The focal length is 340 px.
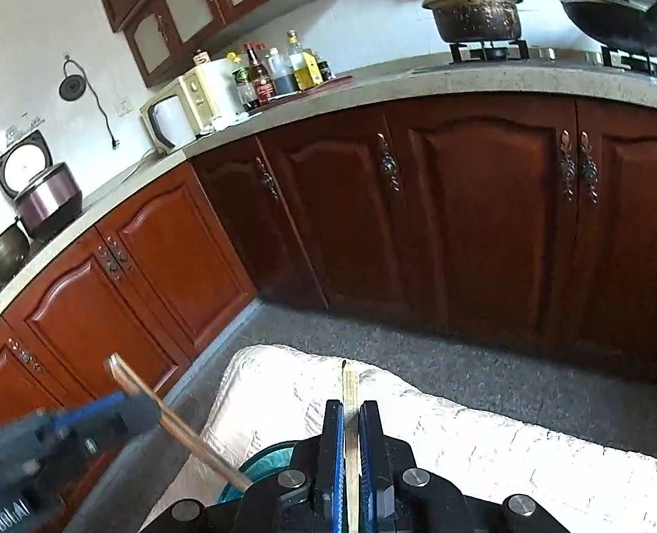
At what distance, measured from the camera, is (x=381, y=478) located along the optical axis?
71mm

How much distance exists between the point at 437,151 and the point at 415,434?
602 mm

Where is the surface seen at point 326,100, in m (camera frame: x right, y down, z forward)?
(-0.009, -0.393, 0.732)

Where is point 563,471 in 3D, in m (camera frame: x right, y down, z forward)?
(0.180, 0.148, 0.176)

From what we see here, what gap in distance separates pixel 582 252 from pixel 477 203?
0.264 metres

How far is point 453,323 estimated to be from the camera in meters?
0.954

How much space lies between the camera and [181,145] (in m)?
1.213

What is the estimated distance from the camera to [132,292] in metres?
1.036

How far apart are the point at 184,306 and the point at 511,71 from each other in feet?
4.094

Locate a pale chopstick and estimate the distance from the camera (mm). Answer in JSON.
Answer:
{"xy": [351, 403], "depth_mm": 110}

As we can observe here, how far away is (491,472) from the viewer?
0.684ft

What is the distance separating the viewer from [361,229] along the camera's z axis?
0.945 m

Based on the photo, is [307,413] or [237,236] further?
[237,236]

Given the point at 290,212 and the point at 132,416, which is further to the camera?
the point at 290,212

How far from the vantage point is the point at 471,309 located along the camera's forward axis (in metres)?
0.883

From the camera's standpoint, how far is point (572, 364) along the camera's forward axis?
0.789m

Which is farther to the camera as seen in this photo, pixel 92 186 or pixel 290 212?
pixel 92 186

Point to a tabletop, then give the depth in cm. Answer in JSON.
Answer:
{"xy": [560, 485], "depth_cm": 17.2}

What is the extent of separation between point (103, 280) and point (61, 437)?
3.501 feet
